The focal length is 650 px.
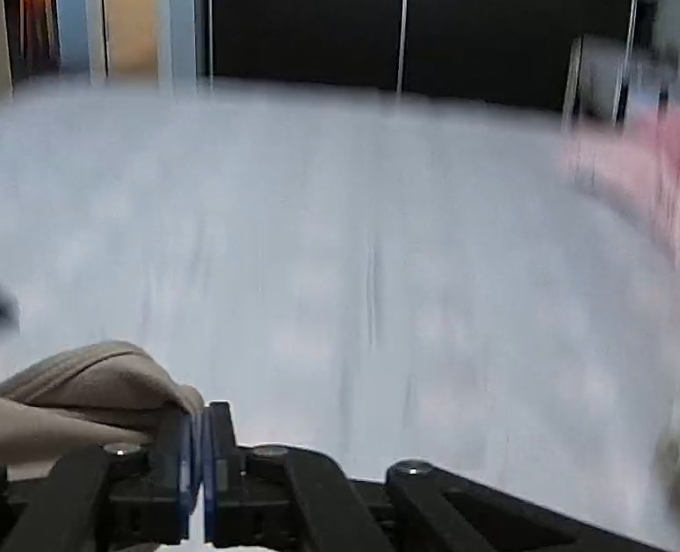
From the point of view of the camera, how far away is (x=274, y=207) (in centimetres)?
106.7

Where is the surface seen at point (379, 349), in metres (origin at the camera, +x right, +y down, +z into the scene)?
(0.048, 0.085, 0.765)

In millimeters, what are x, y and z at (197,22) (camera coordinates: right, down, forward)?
(-531, -998, 2410)

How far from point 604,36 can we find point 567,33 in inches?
6.26

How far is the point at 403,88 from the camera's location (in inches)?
100.20

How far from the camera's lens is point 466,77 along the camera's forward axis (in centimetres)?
249.8

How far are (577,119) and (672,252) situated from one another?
130.7 centimetres

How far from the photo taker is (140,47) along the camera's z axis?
3.818 m

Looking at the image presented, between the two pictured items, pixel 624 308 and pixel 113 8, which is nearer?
pixel 624 308

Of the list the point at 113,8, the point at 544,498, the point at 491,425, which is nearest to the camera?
the point at 544,498

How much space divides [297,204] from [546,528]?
1024mm

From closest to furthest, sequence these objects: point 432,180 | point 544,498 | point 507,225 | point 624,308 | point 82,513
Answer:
point 82,513 < point 544,498 < point 624,308 < point 507,225 < point 432,180

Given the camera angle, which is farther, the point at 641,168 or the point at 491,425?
the point at 641,168

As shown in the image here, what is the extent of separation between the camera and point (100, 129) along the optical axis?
134.0 centimetres

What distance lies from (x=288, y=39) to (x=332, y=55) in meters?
0.186

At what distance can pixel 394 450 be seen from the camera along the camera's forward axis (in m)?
0.625

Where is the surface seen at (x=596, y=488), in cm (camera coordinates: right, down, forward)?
(26.4, 20.7, 60.0)

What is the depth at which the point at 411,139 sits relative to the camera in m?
1.432

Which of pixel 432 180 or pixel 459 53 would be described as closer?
pixel 432 180

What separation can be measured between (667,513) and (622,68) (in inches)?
61.47

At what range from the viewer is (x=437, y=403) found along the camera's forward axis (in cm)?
69.5

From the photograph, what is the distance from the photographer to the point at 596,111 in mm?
1921

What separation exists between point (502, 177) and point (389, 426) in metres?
0.776
